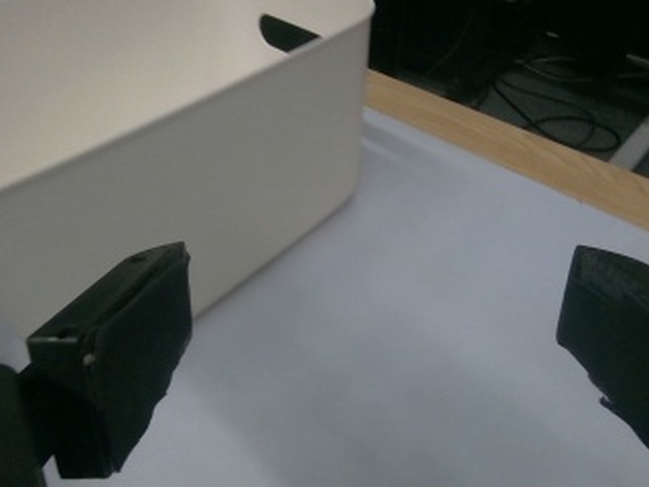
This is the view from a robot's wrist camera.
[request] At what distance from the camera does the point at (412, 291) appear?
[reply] 29.7 centimeters.
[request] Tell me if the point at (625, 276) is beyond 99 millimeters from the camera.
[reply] No.
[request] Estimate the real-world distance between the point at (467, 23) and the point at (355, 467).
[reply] 140.1 centimeters.
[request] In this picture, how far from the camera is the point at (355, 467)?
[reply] 22.5 centimeters.
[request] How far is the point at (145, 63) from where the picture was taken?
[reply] 34.6 centimeters.
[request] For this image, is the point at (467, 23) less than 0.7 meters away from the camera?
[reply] No.
